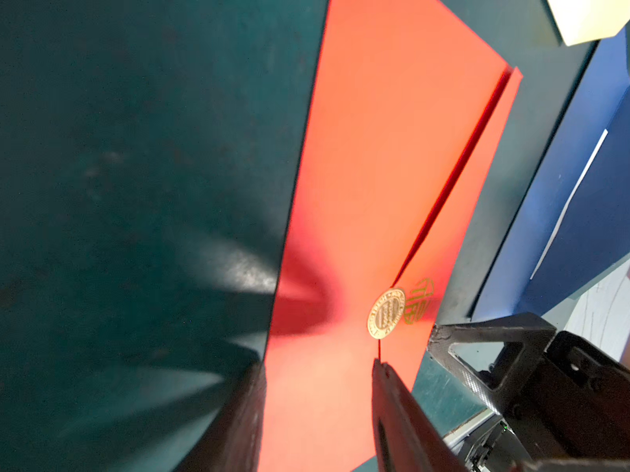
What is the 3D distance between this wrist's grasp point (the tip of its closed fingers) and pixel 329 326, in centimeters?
1.8

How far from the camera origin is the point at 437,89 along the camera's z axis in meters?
0.10

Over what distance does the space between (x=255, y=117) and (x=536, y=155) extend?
0.641ft

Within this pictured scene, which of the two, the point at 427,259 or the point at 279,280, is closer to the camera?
the point at 279,280

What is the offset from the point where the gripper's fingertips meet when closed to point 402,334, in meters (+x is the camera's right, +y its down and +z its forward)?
(0.046, 0.003, 0.049)

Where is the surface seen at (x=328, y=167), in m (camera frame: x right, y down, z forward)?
(0.004, -0.020, 0.082)

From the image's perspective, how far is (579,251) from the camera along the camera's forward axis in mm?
231

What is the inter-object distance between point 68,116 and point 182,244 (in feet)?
0.10

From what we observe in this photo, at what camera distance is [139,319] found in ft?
0.22

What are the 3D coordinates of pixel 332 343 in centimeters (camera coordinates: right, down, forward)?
(0.8, 4.3, 11.3)

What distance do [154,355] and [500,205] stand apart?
0.628 ft

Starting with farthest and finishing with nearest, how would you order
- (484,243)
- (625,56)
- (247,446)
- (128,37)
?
(625,56), (484,243), (247,446), (128,37)

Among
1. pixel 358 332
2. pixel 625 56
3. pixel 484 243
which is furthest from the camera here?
pixel 625 56

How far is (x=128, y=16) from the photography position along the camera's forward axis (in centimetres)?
4.7

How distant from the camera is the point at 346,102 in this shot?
77mm

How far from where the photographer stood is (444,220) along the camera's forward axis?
0.13 m

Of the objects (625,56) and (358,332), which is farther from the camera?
(625,56)

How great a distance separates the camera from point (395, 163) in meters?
0.10

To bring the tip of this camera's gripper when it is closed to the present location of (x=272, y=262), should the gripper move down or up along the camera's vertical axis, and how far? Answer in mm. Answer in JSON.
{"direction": "up", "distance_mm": 40}

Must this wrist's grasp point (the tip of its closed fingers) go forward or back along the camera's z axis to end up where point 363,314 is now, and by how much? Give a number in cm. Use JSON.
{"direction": "forward", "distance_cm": 2.1}

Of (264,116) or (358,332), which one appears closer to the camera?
(264,116)

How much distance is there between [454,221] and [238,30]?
0.413ft

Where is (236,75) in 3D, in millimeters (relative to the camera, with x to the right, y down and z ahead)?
(-18, -34, 60)

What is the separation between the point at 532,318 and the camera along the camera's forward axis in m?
0.16

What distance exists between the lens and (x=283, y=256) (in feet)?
0.28

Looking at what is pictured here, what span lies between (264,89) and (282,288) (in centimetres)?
5.5

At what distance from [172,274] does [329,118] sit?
0.190ft
